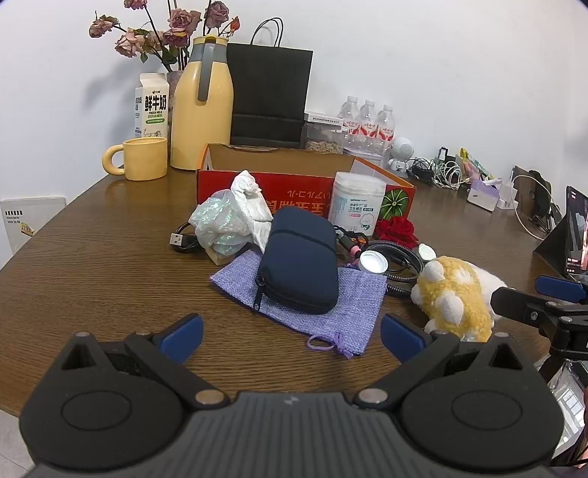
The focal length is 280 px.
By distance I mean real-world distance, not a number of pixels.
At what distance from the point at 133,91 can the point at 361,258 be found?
0.825 m

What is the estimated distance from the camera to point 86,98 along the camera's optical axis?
0.624m

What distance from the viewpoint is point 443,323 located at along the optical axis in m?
0.188

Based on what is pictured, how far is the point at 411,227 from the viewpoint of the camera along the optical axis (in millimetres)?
359

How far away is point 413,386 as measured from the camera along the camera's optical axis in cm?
6.2

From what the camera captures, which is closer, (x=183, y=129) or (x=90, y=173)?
(x=183, y=129)

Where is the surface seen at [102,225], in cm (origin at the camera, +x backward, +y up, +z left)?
(-31.3, 2.0, 25.9)

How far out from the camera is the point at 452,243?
0.421 m

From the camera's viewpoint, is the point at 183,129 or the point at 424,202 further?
the point at 424,202

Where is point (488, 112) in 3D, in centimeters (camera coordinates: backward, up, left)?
(-86.5, 53.1, -80.5)

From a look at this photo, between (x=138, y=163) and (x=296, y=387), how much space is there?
49.7cm

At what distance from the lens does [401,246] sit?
326 mm

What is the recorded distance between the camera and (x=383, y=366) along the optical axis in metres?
0.186

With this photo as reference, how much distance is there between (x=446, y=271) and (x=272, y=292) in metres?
0.151

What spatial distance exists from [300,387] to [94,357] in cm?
13.3

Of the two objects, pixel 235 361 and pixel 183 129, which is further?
pixel 183 129

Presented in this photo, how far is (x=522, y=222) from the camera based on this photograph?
0.691 m
